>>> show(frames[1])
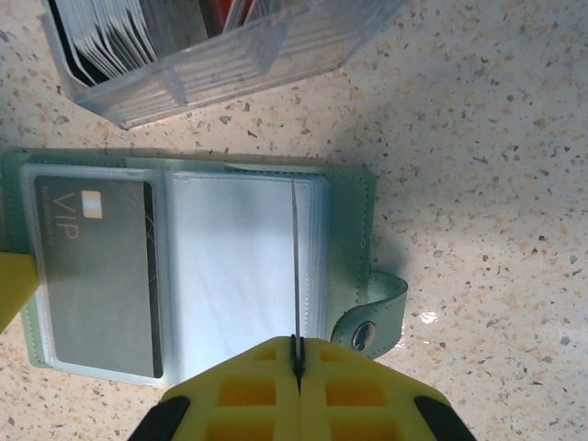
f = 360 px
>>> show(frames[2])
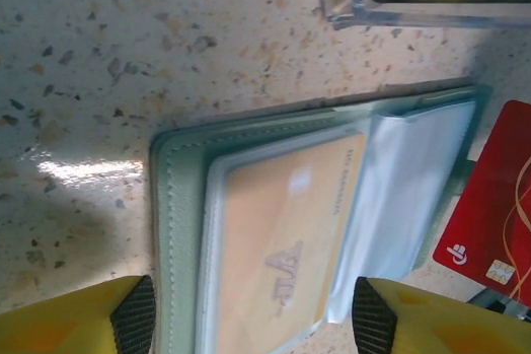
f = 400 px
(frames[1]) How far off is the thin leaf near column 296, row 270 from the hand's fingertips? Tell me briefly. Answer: About 5.5 cm straight-line.
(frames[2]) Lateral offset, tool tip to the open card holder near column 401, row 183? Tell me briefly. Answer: 6.0 cm right, more or less.
